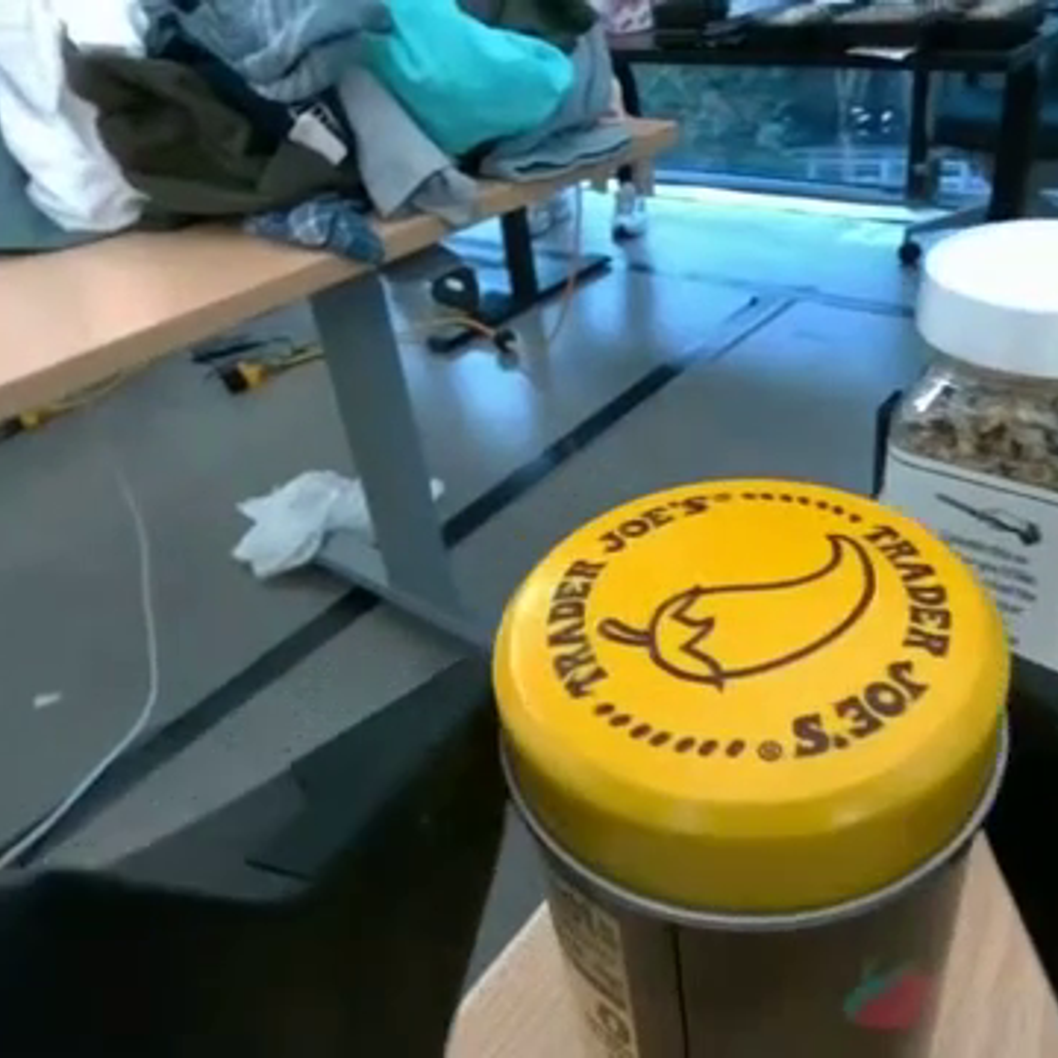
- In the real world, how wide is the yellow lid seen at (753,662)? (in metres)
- 0.043m
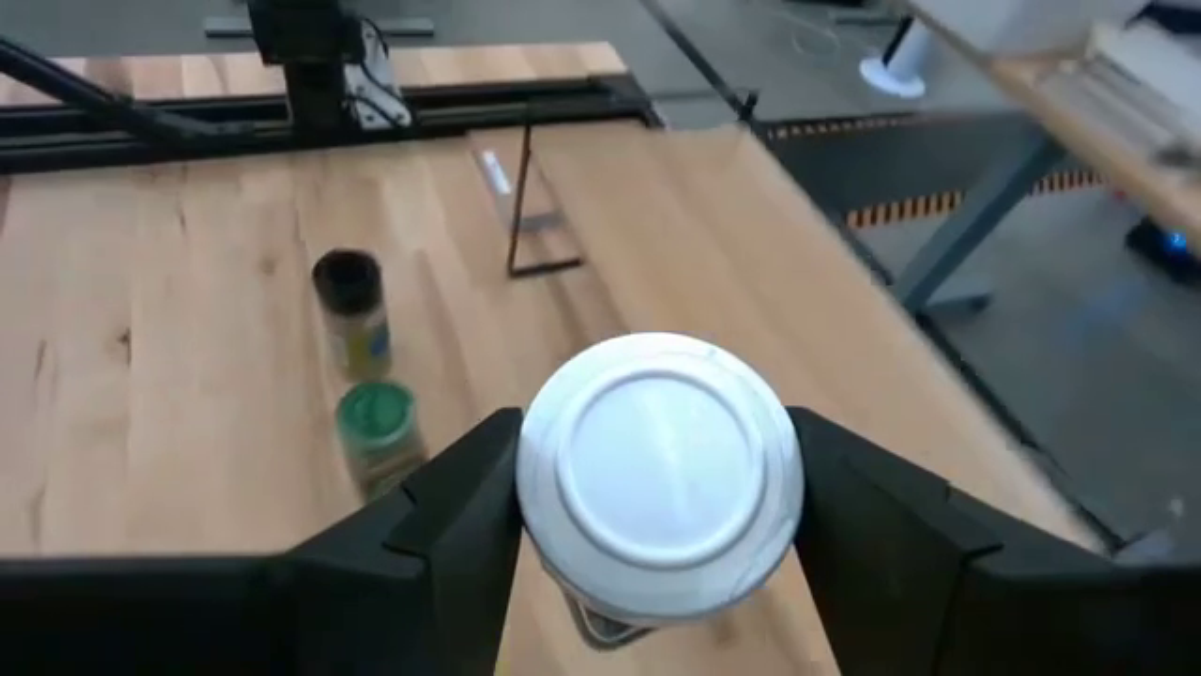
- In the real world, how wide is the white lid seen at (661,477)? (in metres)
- 0.043m
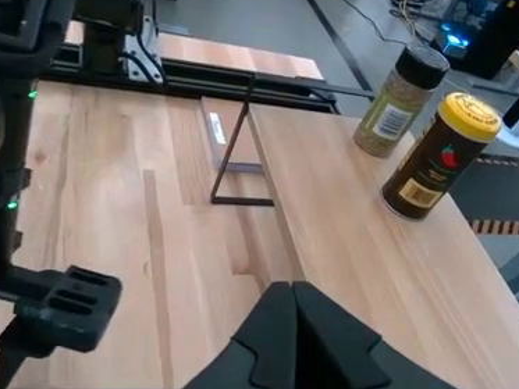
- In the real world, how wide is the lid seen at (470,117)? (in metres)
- 0.049m
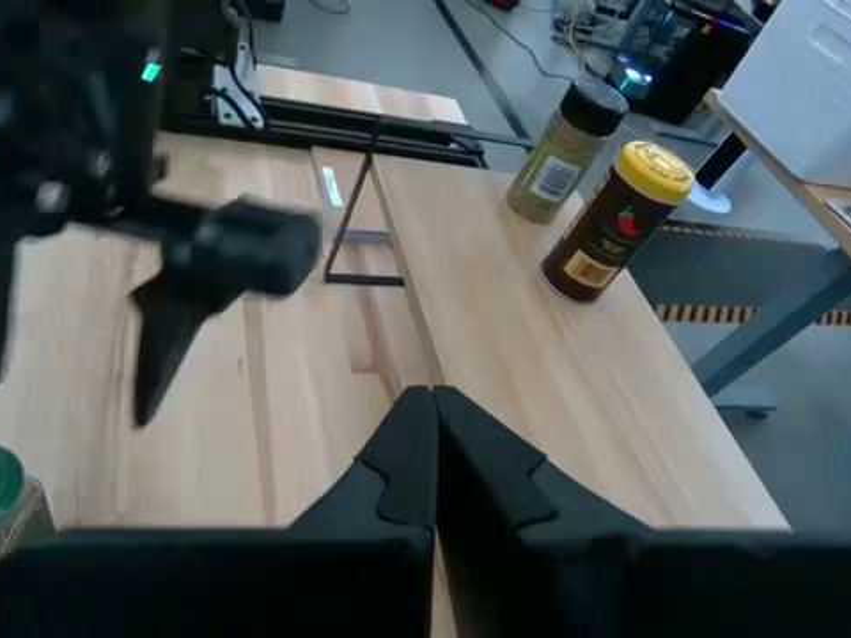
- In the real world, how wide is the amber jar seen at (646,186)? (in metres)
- 0.045m
